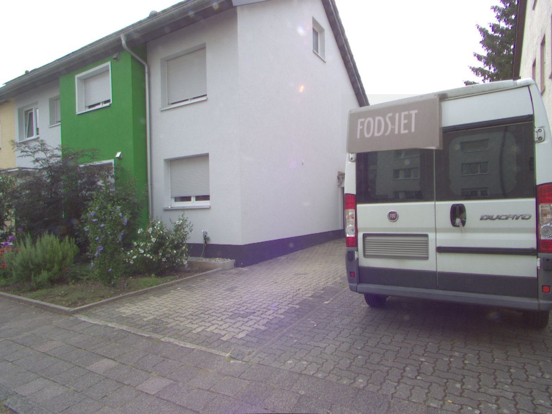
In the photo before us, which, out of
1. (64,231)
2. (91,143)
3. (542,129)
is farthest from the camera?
(91,143)

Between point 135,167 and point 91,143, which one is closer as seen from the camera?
point 135,167

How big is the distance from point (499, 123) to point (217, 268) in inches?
236

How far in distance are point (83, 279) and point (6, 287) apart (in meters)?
1.32

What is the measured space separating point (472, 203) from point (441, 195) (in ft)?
0.93

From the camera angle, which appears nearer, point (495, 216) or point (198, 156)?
point (495, 216)

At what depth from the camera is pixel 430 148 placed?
3.49m

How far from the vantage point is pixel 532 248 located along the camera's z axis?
307cm

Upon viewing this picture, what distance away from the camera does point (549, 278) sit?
291 centimetres

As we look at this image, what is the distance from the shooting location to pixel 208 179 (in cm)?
886

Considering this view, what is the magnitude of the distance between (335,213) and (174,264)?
288 inches

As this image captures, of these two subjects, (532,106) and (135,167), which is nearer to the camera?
(532,106)

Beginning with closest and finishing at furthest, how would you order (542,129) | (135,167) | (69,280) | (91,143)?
(542,129) → (69,280) → (135,167) → (91,143)

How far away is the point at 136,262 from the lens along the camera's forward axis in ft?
23.0

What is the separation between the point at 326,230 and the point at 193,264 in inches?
224

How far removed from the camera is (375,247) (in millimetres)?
3799

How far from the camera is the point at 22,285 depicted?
6688mm

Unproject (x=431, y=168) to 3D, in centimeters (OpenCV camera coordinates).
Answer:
(162, -39, 353)

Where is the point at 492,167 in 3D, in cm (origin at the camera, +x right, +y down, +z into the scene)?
(204, -36, 319)

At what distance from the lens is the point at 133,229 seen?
309 inches

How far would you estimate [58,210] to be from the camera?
827cm

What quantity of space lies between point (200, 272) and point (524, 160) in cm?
612

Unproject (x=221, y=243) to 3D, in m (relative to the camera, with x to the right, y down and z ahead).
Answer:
(-1.36, 0.86, 8.39)
